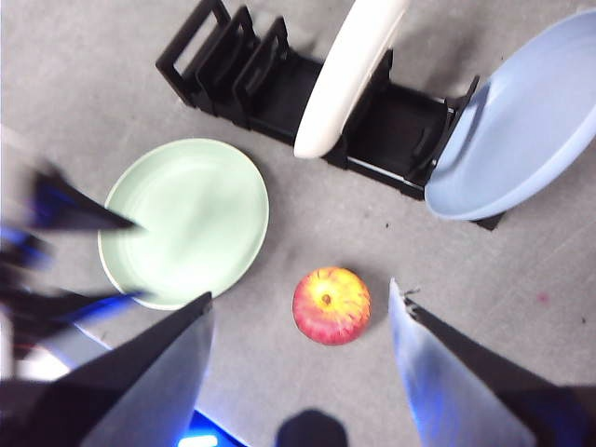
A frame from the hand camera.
Q1. Where along the depth axis is the rack at (280, 93), counting from the camera? Round it.
A1. 0.52 metres.

Q2. Depth-wise, which is further back, the green plate at (187, 219) or the apple at (332, 304)?
A2. The green plate.

Q3. How far off is the spot at (39, 295) from whoever took this picture? Round it.
A3. 0.30 metres.

Q4. What is the distance between the camera and the spot at (526, 115)? Round it.
A4. 0.37 metres.

Q5. Determine whether the spot at (556, 273) is positioned at a distance of less than 0.7 metres from the camera. Return a boolean.
A5. True

Q6. Which lies at the greater depth: the spot at (24, 89) or the spot at (407, 169)?
A6. The spot at (24, 89).

Q7. What is the depth value of the spot at (405, 223)? Round it.
A7. 0.44 metres.

Q8. What's the depth to the spot at (548, 254)? Round it.
A8. 0.40 metres.

